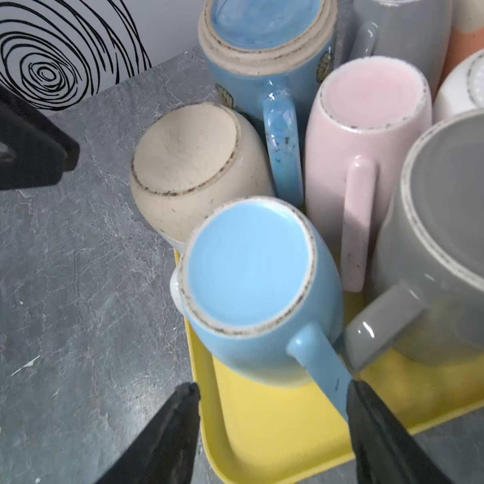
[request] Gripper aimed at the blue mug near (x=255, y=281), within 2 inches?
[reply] Yes.
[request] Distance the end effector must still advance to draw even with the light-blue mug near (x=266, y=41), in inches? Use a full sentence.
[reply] Along the tool axis, the light-blue mug near (x=266, y=41) sits beyond the tool tip by 4.5 inches.
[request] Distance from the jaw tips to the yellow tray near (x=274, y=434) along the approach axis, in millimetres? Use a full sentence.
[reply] The fingertips would draw even with the yellow tray near (x=274, y=434) after a forward move of 38 millimetres.
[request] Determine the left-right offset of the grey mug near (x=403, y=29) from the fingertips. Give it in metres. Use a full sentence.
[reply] Seen from the wrist camera, the grey mug near (x=403, y=29) is offset from the fingertips by 0.084 metres right.
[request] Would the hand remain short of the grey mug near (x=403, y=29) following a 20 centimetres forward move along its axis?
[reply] No.
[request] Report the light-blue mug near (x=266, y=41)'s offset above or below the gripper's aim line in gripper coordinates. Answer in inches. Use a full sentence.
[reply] The up/down offset of the light-blue mug near (x=266, y=41) from the tool axis, in the end effector's frame, is 4.4 inches up.
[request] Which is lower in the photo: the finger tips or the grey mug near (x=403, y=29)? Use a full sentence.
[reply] In the photo, the finger tips appear lower than the grey mug near (x=403, y=29).
